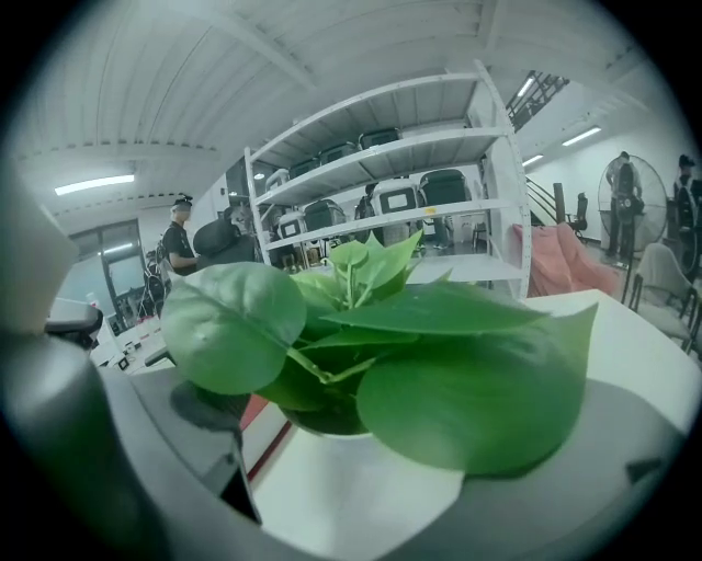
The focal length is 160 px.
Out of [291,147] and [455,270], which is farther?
[291,147]

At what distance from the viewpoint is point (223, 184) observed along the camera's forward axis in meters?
3.413

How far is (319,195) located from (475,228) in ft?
10.904

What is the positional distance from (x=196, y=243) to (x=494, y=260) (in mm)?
1873

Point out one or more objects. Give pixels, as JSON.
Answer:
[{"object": "white pot", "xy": [352, 483]}]

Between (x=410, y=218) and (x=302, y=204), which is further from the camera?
(x=302, y=204)

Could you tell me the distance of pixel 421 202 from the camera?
94.7 centimetres

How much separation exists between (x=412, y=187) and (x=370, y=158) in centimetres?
32.0

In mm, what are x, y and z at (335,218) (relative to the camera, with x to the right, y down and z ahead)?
(-113, -456, 1222)

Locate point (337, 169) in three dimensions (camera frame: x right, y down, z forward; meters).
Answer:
(-0.081, -0.707, 0.958)

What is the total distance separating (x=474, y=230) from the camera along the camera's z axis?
9.837 ft

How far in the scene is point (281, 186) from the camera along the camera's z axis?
43.63 inches

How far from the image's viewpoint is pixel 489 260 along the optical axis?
102.7 centimetres

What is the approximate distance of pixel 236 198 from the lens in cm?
396.8

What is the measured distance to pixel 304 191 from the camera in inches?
50.59

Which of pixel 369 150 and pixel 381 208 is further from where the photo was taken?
pixel 381 208

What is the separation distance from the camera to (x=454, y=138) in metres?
0.652

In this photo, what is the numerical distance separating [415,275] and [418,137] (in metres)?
0.834
